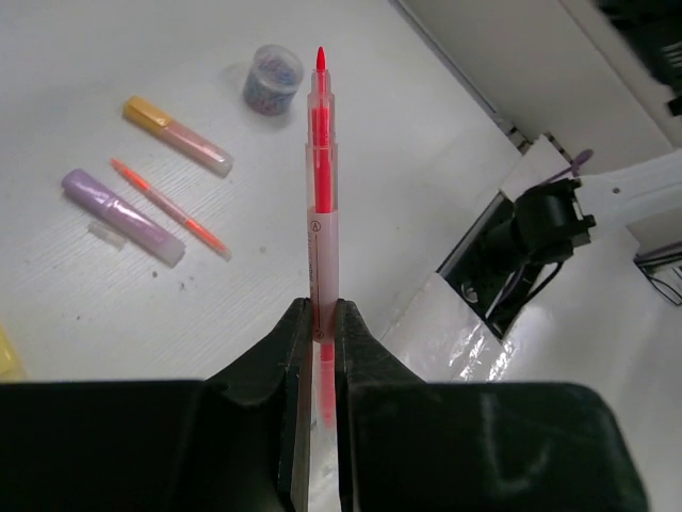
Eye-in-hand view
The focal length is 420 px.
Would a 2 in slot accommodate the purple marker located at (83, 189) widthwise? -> yes
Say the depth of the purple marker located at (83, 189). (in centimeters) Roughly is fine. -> 37 cm
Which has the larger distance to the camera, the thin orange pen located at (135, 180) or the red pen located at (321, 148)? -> the thin orange pen
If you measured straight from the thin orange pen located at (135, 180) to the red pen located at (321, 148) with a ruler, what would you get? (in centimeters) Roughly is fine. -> 35 cm
